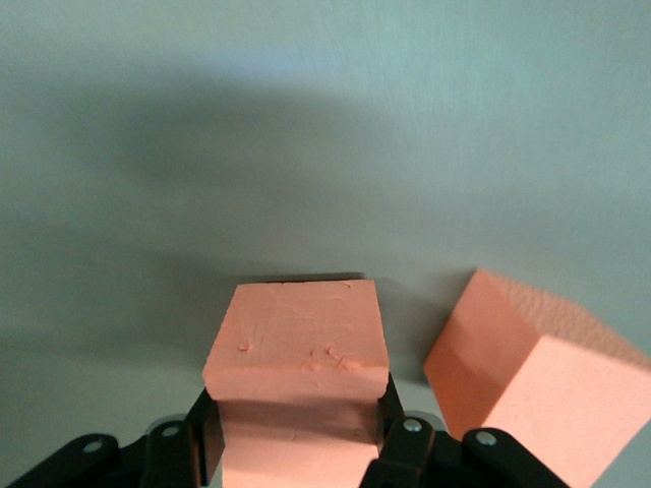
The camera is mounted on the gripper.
Input: depth of the orange block @ (297,351)
Answer in m. Reply in plain English.
Output: The range from the camera to the orange block @ (297,351) is 0.134 m.
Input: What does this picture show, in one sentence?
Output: It shows a black gripper with a salmon-pink block between its fingers and a second similar block to the right, over a plain grey-green surface.
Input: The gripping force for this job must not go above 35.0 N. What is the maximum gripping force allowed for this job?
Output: The maximum gripping force allowed is 35.0 N.
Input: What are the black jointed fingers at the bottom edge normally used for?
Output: They are normally used for gripping and holding objects.
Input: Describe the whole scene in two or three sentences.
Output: Two salmon-pink blocks are seen against a plain grey-green surface. One is at the bottom centre between black gripper fingers, and the other sits tilted at the right. Soft dark shadows spread across the surface on the left.
Input: Which is farther from the spot the photo was taken from, the spot at (109,64) or the spot at (253,382)? Reply in plain English.
Output: Looking at the spot at (109,64) and the spot at (253,382), the one further back is the spot at (109,64).
Input: Checking: how far is the spot at (100,256) from my camera right now in m? Reply in plain English.
Output: The camera is separated from the spot at (100,256) by 0.182 m.
